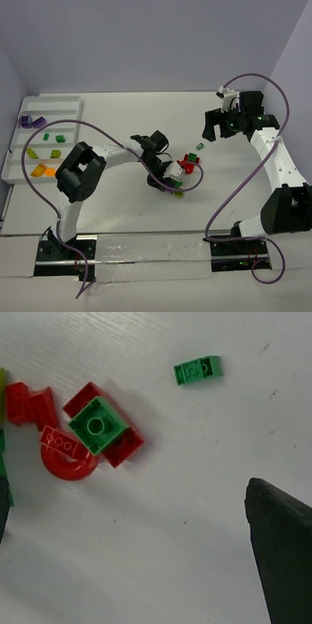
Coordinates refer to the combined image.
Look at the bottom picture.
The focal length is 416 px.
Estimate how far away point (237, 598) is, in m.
0.33
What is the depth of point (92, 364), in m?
0.34
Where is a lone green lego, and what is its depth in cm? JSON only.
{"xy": [197, 371], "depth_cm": 31.2}
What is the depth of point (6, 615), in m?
0.37
